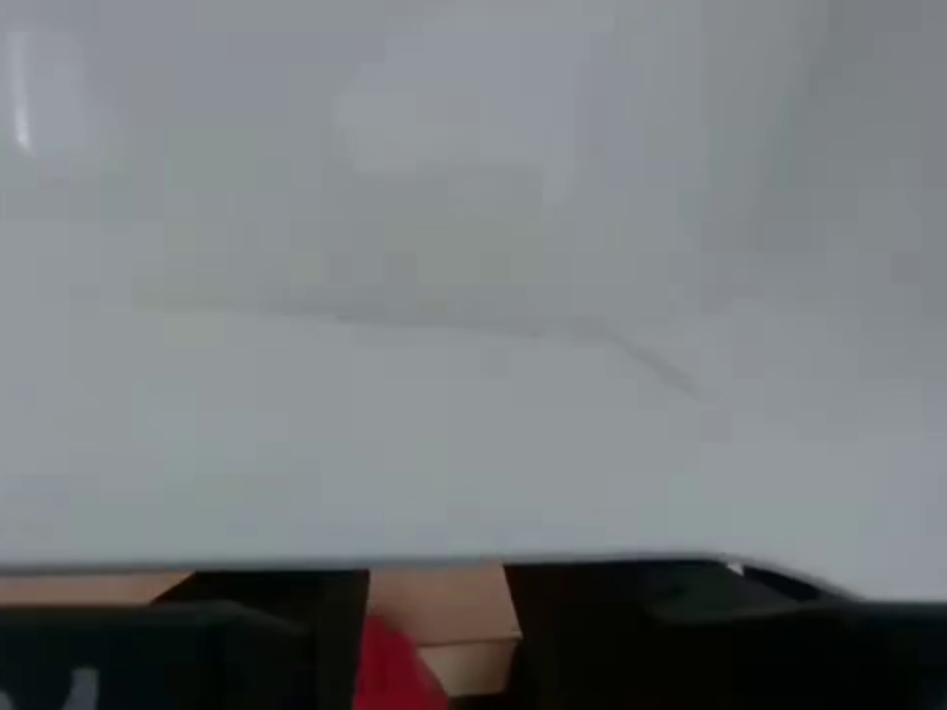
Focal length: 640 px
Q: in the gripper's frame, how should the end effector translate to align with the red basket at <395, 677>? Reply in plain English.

Just 0.6 centimeters to the left and 8.7 centimeters down.

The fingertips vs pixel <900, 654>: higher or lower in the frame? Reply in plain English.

The fingertips are higher in the frame.

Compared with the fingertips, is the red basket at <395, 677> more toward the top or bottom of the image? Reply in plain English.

The red basket at <395, 677> is closer to the bottom edge than the fingertips.

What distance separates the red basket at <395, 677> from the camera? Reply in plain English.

Close to 17.4 centimeters.

